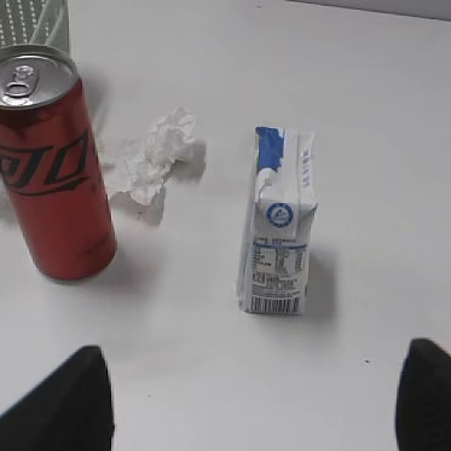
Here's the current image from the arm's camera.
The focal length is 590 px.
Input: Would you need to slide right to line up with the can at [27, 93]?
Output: No.
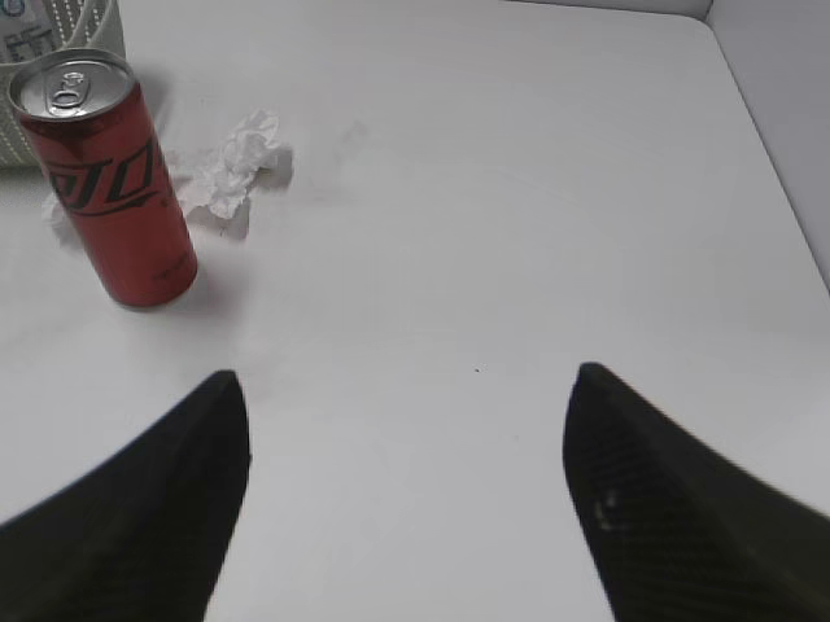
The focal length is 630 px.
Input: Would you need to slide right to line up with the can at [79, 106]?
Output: No.
